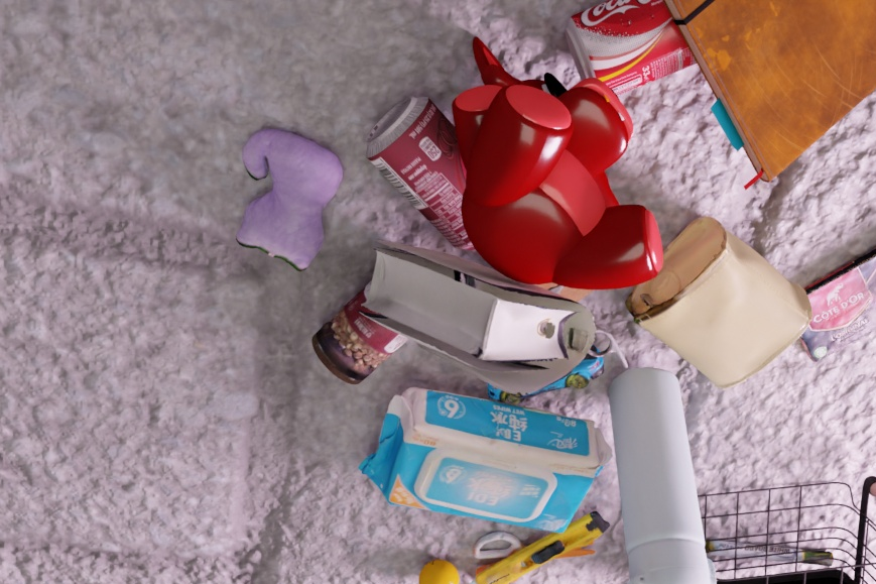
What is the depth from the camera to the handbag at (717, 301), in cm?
78.3
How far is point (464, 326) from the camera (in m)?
0.65
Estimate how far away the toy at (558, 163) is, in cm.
63.6
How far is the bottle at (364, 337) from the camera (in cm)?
75.8
